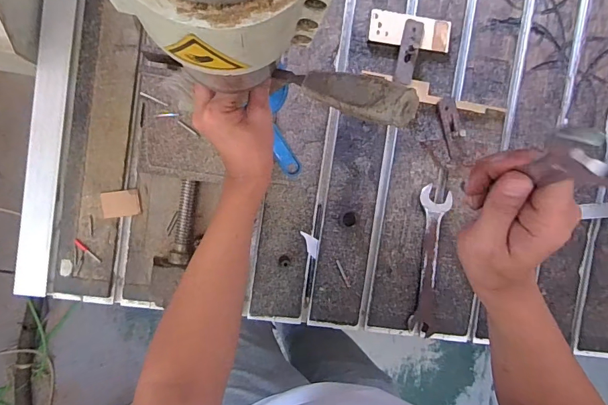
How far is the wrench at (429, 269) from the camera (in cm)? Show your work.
Edge pixels: (432, 184), (410, 331)
True size parallel to the image plane ≈ 25.0 cm
Size in pixels = √((432 − 410)² + (331 − 184)²) = 149 px
Focal length ≈ 400 px
Distance = focal length × true size ÷ size in pixels = 400 × 25.0 ÷ 149 = 67.1 cm
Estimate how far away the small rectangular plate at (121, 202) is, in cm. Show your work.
Edge pixels: (101, 206), (140, 201)
True size parallel to the image plane ≈ 6.1 cm
Size in pixels = √((140 − 101)² + (206 − 201)²) = 39 px
Distance = focal length × true size ÷ size in pixels = 400 × 6.1 ÷ 39 = 62.6 cm
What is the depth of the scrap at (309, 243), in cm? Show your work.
Edge pixels: (306, 233), (316, 259)
True size parallel to the image plane ≈ 4.7 cm
Size in pixels = √((316 − 306)² + (259 − 233)²) = 28 px
Distance = focal length × true size ÷ size in pixels = 400 × 4.7 ÷ 28 = 67.1 cm
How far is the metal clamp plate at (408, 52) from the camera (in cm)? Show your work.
Edge pixels: (416, 20), (400, 83)
True size parallel to the image plane ≈ 10.3 cm
Size in pixels = √((416 − 400)² + (83 − 20)²) = 65 px
Distance = focal length × true size ÷ size in pixels = 400 × 10.3 ÷ 65 = 63.4 cm
